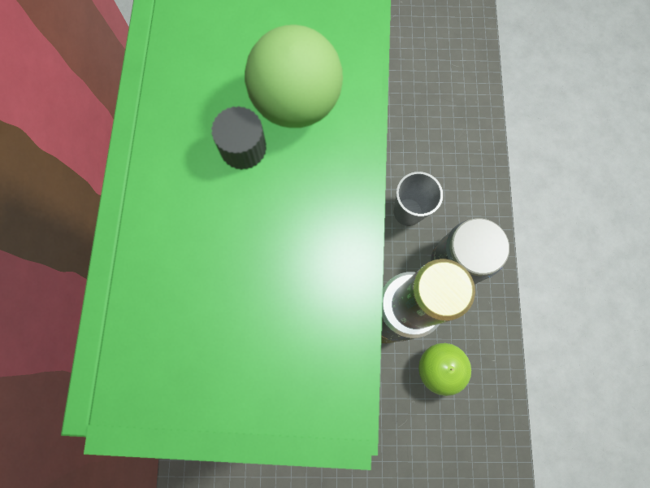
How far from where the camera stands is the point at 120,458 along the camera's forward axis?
1.170m

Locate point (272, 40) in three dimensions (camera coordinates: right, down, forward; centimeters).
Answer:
(-2.8, -10.9, 26.5)

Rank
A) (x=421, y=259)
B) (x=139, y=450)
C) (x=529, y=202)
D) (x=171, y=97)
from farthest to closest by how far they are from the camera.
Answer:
(x=529, y=202) → (x=421, y=259) → (x=171, y=97) → (x=139, y=450)

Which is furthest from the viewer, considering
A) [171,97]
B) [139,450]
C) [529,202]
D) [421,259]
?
[529,202]

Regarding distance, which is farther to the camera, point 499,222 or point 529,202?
point 529,202

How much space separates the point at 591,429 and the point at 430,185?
1.287m

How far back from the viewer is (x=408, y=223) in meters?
0.776

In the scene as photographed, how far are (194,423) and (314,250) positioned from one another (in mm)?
117

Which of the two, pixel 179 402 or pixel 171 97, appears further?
pixel 171 97

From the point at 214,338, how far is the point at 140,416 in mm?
56

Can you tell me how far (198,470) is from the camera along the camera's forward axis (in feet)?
2.334

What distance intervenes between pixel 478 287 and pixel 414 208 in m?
0.160

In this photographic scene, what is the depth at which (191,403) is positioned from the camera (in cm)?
27.3

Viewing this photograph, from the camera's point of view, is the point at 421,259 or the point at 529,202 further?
the point at 529,202

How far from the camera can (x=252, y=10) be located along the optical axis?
330 millimetres

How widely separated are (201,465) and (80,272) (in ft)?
1.527

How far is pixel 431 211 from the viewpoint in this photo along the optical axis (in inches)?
27.98

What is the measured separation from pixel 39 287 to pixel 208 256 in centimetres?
66.4

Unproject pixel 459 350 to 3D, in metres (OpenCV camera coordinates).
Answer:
(0.191, 0.152, 0.703)

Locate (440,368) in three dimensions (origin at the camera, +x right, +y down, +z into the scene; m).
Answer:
(0.160, 0.172, 0.686)

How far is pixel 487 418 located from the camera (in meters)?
0.735

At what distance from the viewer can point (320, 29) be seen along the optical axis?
1.077 feet

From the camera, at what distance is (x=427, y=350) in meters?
0.716
